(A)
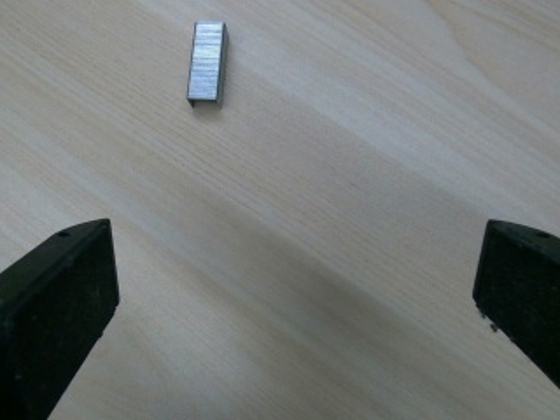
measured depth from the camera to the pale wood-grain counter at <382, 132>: 16 centimetres.
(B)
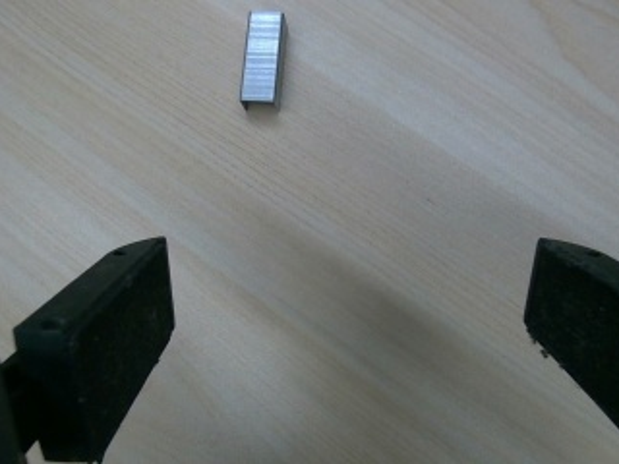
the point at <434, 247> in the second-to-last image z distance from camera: 15 centimetres.
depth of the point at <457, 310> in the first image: 15 centimetres.
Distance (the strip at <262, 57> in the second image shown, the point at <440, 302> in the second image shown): 10 centimetres.
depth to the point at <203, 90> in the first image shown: 15 centimetres.
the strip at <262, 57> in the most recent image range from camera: 15 centimetres.
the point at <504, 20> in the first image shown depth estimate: 16 centimetres.
